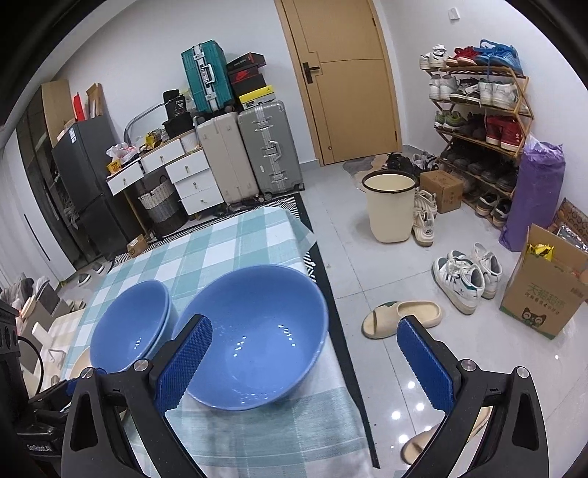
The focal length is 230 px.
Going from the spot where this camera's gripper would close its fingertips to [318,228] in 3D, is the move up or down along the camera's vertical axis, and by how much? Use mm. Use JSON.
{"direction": "up", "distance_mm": 199}

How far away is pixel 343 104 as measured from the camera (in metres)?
2.05

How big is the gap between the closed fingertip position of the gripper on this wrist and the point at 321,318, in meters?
0.10

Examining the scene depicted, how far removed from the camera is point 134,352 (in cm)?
29.7

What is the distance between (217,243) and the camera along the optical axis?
579mm

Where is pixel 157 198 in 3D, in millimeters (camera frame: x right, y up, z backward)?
(-1397, 530, -1775)

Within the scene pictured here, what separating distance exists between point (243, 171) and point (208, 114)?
0.61 meters

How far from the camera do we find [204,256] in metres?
0.55

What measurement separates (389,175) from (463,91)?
83.3cm

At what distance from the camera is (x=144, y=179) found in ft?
5.85

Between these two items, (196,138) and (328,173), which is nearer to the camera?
(196,138)

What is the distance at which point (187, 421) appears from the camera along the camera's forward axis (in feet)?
0.74

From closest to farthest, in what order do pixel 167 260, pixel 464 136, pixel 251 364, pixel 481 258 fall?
pixel 251 364, pixel 167 260, pixel 481 258, pixel 464 136

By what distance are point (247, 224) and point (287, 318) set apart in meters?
0.39

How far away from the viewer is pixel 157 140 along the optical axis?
1512mm

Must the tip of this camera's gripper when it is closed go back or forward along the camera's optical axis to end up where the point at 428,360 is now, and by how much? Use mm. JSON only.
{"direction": "back", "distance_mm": 55}

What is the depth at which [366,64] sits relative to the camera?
1759 mm

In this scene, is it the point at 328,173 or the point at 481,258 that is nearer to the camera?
the point at 481,258

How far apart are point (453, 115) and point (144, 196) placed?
278.3cm

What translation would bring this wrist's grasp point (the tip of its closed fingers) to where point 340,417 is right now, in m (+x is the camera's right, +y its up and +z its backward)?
(0.042, -0.157, -0.083)

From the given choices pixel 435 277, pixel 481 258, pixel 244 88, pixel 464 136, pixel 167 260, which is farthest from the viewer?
pixel 244 88

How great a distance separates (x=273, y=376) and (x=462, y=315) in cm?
83.9

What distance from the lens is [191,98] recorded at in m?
1.44

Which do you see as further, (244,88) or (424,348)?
(244,88)

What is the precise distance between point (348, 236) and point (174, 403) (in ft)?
4.22

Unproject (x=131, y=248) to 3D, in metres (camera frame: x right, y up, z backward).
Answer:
(-1.766, 0.050, -1.812)

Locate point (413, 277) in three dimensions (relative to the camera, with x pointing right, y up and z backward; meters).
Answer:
(0.506, -0.112, -0.955)
